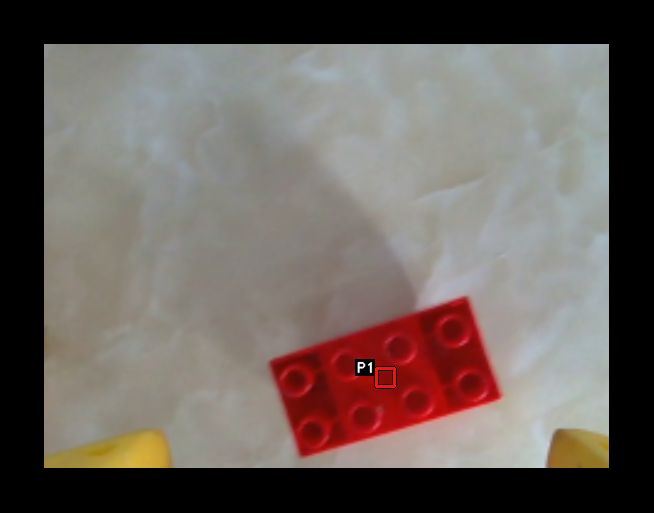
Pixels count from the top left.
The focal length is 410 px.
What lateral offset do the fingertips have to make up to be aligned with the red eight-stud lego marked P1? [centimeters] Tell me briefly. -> It comes to 0.8 cm to the right.
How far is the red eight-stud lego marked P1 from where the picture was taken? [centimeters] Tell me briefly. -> Maybe 12.0 cm.
